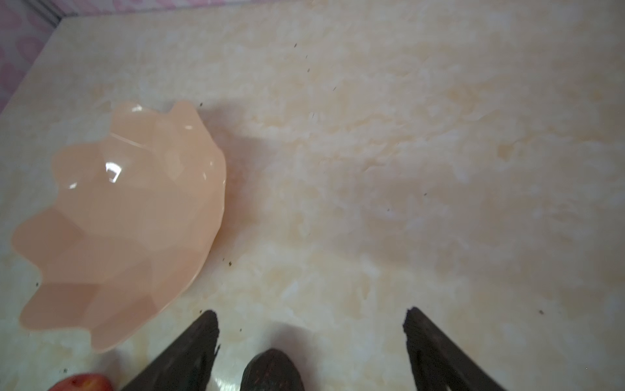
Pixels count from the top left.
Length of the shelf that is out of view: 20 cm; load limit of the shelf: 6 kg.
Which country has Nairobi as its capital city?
Kenya
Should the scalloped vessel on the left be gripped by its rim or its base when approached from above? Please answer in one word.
Rim
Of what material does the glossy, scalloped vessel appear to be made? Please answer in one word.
Plastic
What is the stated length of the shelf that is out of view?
20 cm
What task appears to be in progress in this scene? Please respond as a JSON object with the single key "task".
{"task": "picking up the dark, bumpy object between the gripper fingers"}
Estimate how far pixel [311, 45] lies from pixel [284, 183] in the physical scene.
21.3 centimeters
